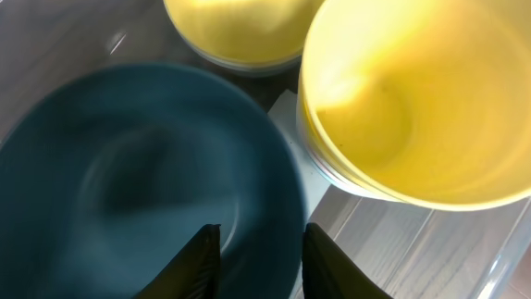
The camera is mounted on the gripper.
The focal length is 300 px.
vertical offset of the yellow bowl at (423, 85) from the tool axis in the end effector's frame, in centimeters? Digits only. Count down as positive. -2.9
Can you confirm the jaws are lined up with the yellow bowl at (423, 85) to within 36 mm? no
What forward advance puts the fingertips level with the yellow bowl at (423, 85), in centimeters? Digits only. 7.1
